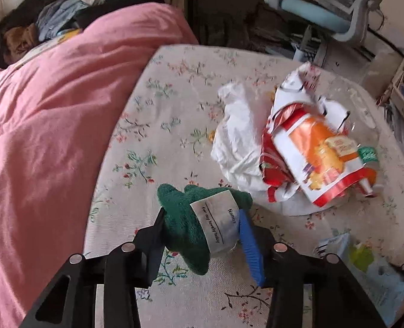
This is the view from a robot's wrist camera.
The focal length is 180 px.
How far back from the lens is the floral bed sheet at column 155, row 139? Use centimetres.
Approximately 18.4 cm.

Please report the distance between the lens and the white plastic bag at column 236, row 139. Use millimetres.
Approximately 157 mm.

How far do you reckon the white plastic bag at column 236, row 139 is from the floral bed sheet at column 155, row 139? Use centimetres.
Approximately 8.1 cm.

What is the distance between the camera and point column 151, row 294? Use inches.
Approximately 4.3 in.

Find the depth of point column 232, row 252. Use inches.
Approximately 5.2 in.

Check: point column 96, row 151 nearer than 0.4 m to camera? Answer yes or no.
Yes.

